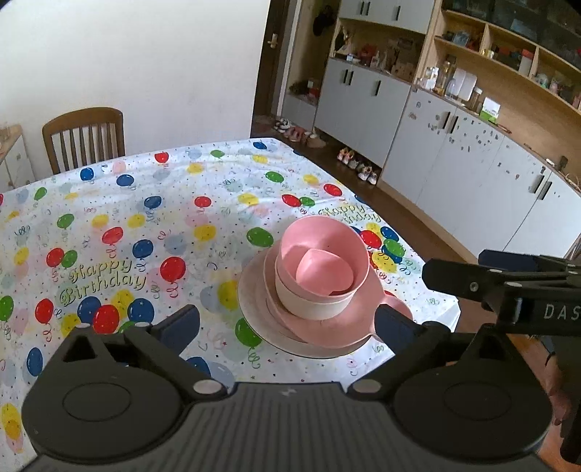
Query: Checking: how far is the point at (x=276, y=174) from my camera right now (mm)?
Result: The depth is 674 mm.
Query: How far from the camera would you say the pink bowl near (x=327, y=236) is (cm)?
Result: The camera is 36.2 cm from the pink bowl near (x=327, y=236).
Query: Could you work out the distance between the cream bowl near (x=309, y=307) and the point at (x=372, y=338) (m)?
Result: That's roughly 0.127 m.
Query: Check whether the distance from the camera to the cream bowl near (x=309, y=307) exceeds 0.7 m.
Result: No
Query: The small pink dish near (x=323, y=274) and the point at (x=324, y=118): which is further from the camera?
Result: The point at (x=324, y=118) is further.
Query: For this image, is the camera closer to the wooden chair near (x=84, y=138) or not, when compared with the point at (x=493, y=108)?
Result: Yes
